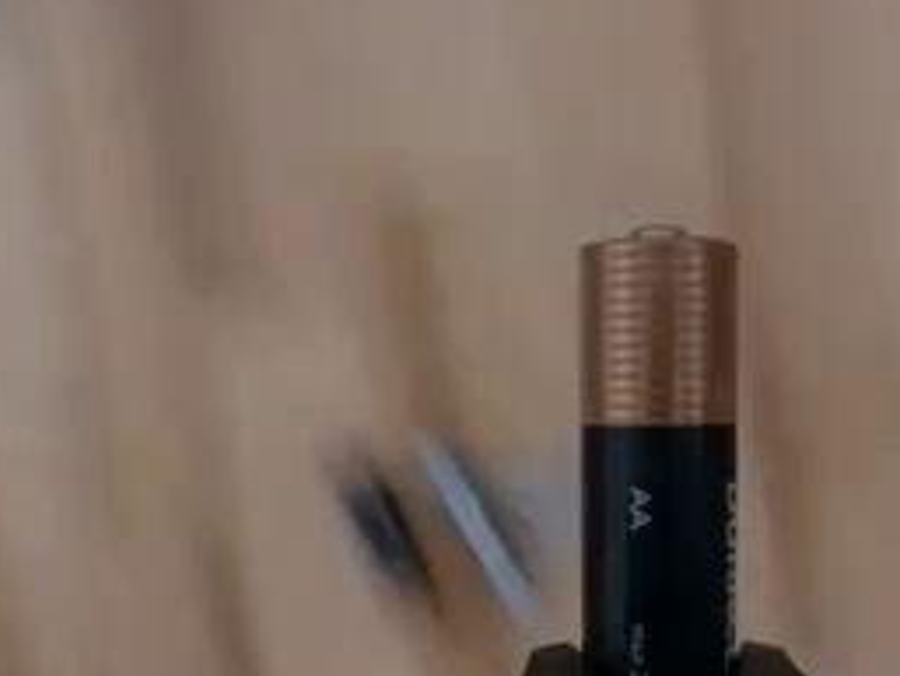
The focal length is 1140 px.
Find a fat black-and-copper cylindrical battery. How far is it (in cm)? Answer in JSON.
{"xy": [660, 271], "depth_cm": 8.8}
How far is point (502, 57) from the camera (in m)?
0.265
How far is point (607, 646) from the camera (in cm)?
9.4
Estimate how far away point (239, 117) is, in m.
0.276
